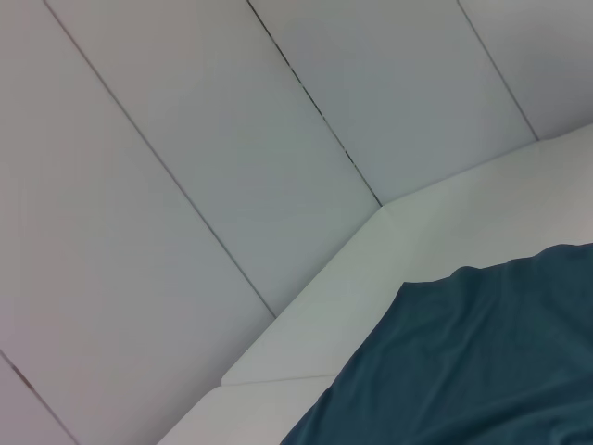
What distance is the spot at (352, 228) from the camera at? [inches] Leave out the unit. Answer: 49.5
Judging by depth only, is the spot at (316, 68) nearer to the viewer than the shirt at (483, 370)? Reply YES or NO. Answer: NO
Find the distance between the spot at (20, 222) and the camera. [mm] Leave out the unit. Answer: 902
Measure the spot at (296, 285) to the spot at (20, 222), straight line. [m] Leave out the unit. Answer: 0.524
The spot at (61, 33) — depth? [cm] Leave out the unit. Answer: 95.9
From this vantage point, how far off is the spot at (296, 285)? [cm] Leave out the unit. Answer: 116.1
